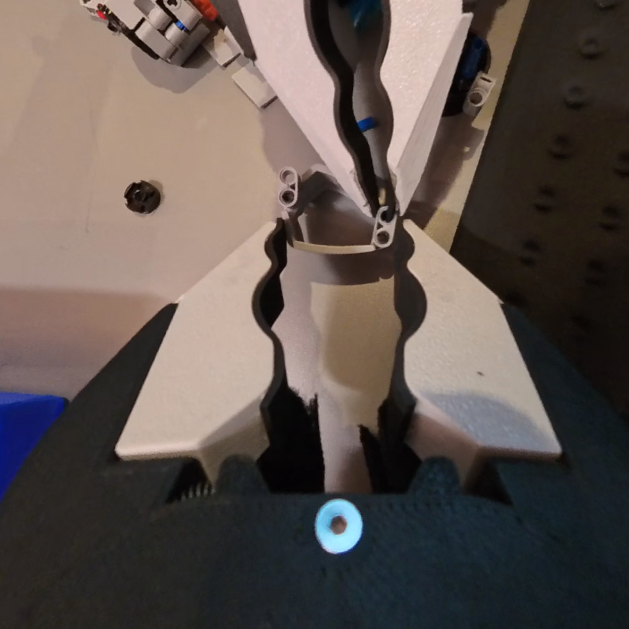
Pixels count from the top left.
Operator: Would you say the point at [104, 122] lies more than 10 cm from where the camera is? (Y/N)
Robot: Y
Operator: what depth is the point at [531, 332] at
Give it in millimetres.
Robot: 82 mm
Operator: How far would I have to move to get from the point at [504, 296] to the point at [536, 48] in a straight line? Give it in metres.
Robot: 0.103 m
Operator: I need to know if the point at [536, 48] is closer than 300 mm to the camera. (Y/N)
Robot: Y
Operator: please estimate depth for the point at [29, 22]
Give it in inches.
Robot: 7.9 in
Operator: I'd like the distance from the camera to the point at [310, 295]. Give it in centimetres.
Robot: 17.2 cm
